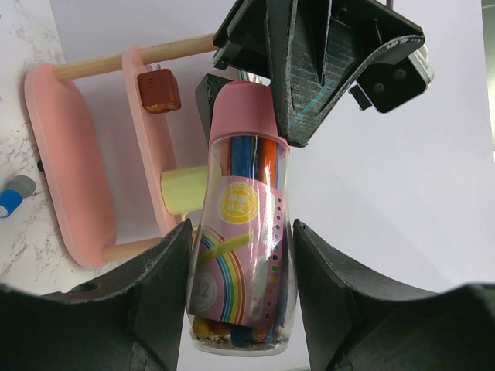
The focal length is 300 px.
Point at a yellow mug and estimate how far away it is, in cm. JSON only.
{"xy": [183, 189], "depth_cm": 52.5}
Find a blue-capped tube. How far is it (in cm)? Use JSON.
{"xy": [11, 194], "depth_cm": 40.9}
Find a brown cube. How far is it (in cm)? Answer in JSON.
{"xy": [158, 88], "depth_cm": 50.3}
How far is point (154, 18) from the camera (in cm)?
65.0
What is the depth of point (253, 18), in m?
0.16
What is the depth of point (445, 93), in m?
0.69
